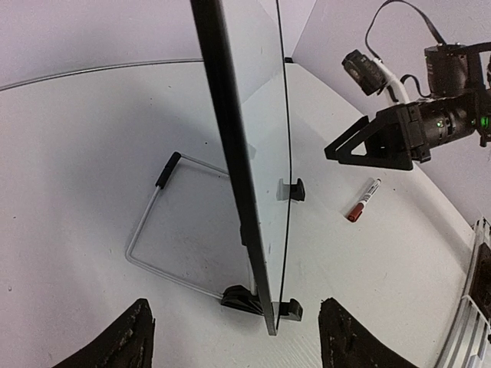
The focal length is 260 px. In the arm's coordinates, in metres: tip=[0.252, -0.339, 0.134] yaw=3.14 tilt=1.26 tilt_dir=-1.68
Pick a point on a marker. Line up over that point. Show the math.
Marker: at (365, 201)
Spot straight below the gripper: (189, 350)
Gap right in the image ~ 0.243 m
Gap up in the image ~ 0.212 m
Image right, in the arm's axes = (cos(yaw), sin(yaw)) = (cos(3.14), sin(3.14)) = (-1.000, 0.002)
Image up, in the arm's axes = (-sin(yaw), cos(yaw)) = (-0.002, -1.000)
Move = gap right * image right + gap up * image up = 0.243 * (-1.000, 0.002) + 0.212 * (-0.002, -1.000) = (-0.243, -0.212) m
Goal = tip + move = (0.252, -0.339) + (-0.243, -0.212) = (0.009, -0.551) m
Length of the move = sqrt((-0.243)**2 + (-0.212)**2) = 0.322 m
Lined up to begin with (within 0.02 m)? 0.322 >= 0.02, so no
